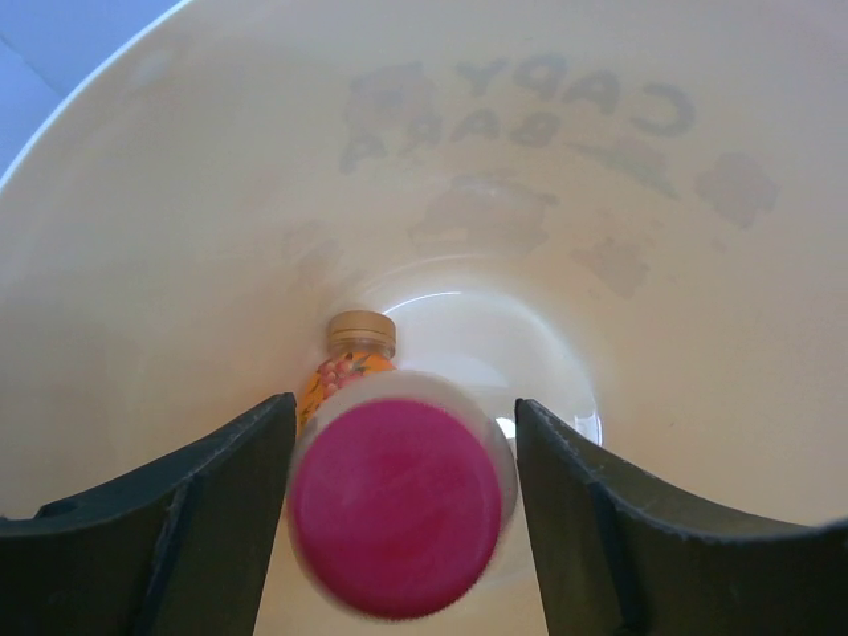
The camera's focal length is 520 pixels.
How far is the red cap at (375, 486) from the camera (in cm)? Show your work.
Actual size ≈ 4.7 cm
Endpoints: (323, 430), (469, 587)
Size in pixels = √((469 − 323)² + (587 − 430)²) = 214 px
Depth = focal length × actual size ÷ size in pixels = 520 × 4.7 ÷ 214 = 11.4 cm
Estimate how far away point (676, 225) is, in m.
0.203
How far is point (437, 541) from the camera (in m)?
0.111
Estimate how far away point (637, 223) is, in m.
0.218
